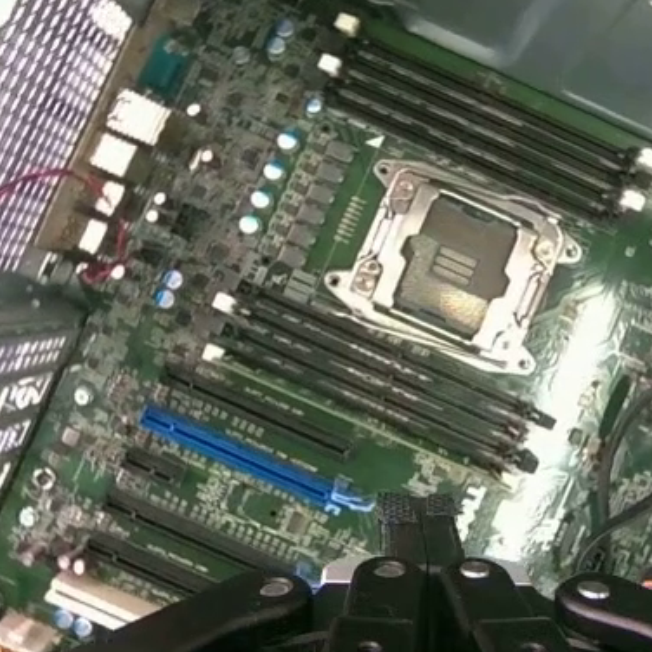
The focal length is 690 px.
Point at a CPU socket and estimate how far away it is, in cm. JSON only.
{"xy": [456, 264], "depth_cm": 31.4}
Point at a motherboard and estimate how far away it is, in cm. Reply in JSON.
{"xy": [406, 273], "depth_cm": 31.3}
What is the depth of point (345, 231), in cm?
31.5
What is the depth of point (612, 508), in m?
0.312
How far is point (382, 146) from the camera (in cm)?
31.8
